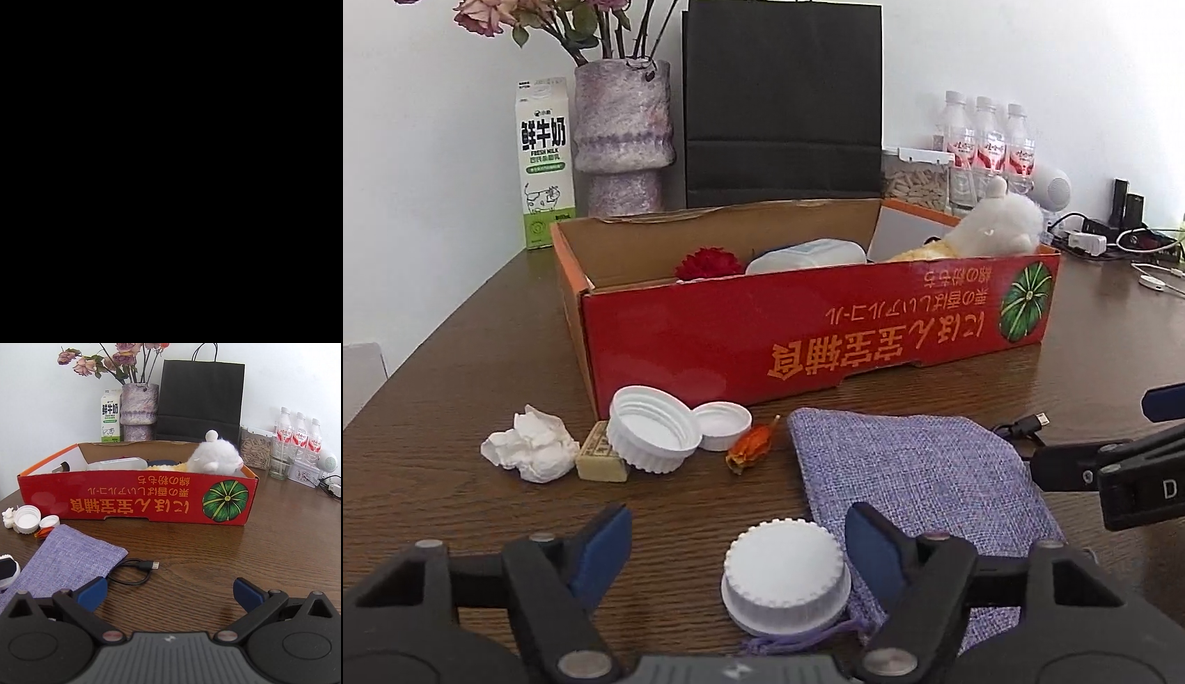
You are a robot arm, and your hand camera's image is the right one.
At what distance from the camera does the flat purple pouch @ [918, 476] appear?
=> approx. 19 centimetres
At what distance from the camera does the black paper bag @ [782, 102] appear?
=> approx. 62 centimetres
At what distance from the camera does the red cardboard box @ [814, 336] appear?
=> approx. 26 centimetres
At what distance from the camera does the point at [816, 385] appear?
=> approx. 28 centimetres
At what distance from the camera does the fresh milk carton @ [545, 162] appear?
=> approx. 61 centimetres
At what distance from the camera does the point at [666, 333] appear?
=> approx. 23 centimetres
